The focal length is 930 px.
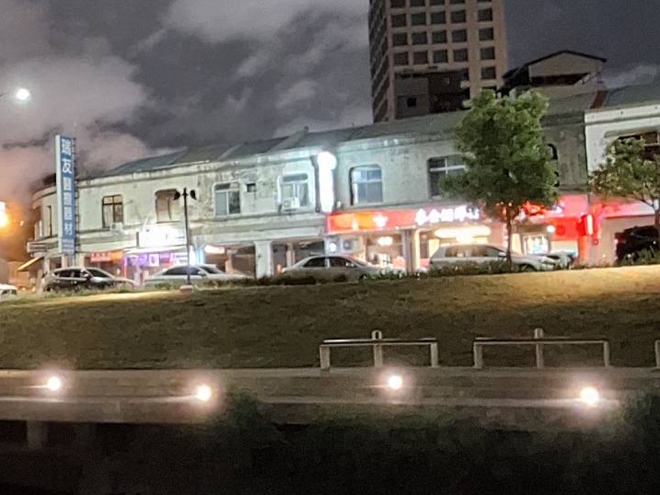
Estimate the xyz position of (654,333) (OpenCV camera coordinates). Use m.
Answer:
(7.03, 1.94, 22.73)

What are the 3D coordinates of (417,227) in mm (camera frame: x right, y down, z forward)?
(3758, -885, 44268)

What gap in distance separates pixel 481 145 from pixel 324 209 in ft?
37.2

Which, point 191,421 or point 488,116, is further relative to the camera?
point 488,116

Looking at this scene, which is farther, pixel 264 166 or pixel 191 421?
pixel 264 166

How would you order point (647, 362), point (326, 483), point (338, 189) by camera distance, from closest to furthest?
point (326, 483) < point (647, 362) < point (338, 189)

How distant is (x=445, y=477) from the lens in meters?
12.7

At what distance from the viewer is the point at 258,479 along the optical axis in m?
13.6

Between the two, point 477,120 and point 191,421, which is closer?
point 191,421

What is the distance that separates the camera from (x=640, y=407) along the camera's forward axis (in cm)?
1232

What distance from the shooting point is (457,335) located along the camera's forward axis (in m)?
23.9

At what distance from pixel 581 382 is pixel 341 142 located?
32.8 meters

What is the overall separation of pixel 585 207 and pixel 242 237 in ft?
52.6

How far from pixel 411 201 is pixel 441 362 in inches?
921

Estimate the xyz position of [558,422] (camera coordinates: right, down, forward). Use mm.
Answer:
(2808, 2243, 12681)

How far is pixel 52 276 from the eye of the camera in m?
40.8

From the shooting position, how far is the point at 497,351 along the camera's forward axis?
22742 millimetres

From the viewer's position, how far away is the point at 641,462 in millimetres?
12171

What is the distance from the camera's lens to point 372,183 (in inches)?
1832

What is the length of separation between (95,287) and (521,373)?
25.5 meters

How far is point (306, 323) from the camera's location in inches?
1022

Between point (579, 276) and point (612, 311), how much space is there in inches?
130

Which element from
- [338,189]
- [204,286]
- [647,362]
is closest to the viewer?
[647,362]
